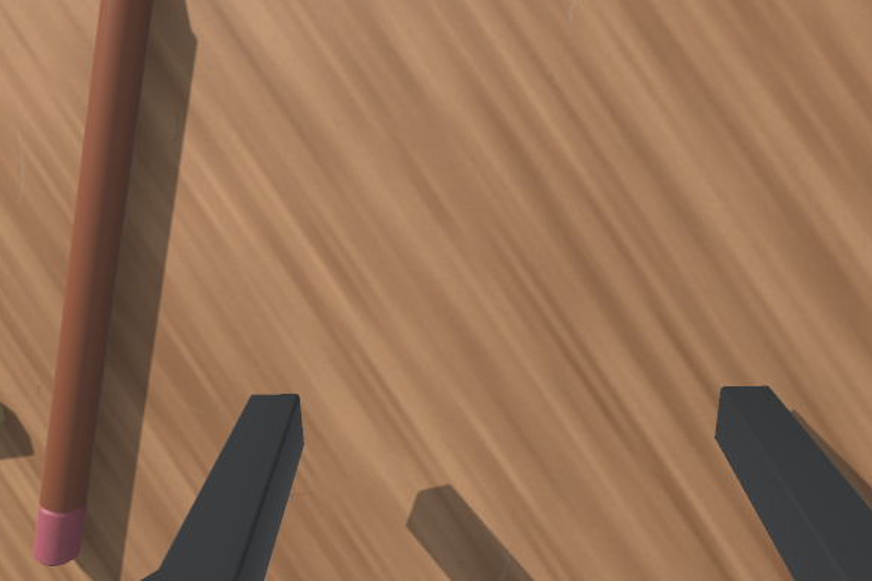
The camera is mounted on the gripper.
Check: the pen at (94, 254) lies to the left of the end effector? Yes.
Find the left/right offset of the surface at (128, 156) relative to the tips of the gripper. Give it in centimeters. Left: 7.8 cm.
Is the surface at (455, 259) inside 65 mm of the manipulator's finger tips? Yes.
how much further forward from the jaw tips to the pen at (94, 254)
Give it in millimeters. 27 mm.
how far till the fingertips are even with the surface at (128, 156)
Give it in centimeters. 3.4 cm.
